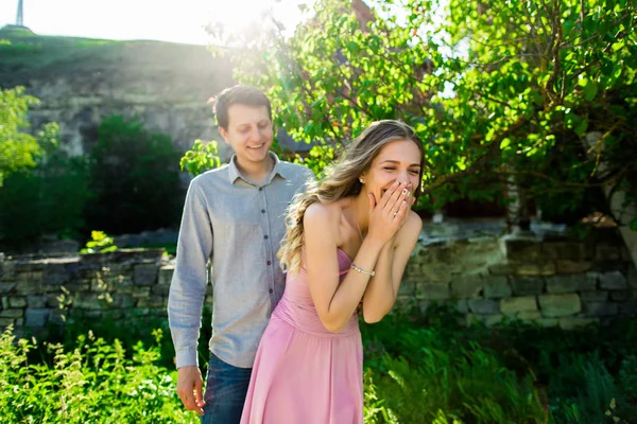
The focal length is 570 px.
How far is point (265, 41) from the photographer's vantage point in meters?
4.35

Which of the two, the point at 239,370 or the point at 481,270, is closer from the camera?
the point at 239,370

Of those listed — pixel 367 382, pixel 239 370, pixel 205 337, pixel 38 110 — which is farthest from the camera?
pixel 38 110

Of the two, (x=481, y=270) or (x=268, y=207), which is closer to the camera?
(x=268, y=207)

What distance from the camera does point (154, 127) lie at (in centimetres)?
1920

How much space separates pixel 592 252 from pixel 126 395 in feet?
17.4

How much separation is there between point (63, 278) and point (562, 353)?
19.3 feet

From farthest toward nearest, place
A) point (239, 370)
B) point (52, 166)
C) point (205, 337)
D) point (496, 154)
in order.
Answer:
point (52, 166) > point (205, 337) > point (496, 154) > point (239, 370)

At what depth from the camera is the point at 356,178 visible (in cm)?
197

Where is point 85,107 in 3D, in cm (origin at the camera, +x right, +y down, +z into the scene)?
(-806, -362, 1986)

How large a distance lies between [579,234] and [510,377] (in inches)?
116

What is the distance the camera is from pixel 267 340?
2.01 metres

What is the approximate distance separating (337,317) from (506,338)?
4.52 meters

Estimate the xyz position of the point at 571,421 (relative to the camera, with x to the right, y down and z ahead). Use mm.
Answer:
(1571, 1301, 3562)

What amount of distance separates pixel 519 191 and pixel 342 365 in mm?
5646

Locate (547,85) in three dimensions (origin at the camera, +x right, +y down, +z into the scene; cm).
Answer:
(142, -79, 356)

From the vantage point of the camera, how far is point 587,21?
2426 mm

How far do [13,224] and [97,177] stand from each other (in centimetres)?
414

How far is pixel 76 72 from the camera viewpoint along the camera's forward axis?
21531 mm

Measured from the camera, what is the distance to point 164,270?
7.22m

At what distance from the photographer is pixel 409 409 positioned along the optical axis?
3604 millimetres

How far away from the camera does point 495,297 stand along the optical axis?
6719mm

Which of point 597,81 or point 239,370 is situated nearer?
point 239,370
